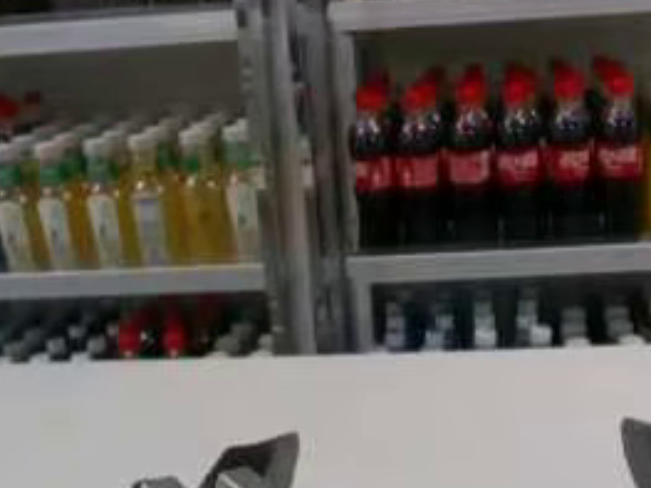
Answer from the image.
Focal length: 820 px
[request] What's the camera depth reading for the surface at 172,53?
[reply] ~1.49 m
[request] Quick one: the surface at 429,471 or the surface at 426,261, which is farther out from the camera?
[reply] the surface at 426,261
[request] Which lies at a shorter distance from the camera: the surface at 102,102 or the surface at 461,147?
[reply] the surface at 461,147
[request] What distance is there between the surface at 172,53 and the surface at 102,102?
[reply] ~0.16 m
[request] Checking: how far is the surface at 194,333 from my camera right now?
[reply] ~1.36 m
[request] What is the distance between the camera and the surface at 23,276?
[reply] ~1.29 m
